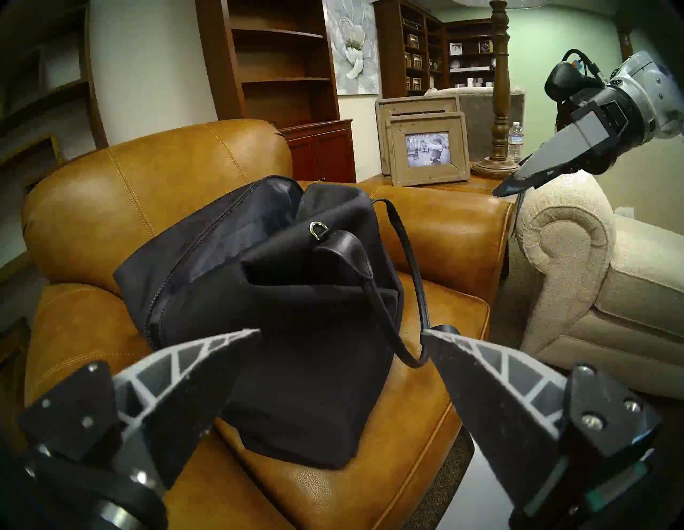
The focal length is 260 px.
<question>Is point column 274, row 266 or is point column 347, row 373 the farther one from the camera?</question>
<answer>Point column 347, row 373.</answer>
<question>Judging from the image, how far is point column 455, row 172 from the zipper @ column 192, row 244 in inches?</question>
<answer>36.5 inches.</answer>
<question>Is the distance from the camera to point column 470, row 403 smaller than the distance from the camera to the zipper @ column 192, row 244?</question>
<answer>Yes.</answer>
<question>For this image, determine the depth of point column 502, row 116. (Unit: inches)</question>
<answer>34.5 inches.</answer>
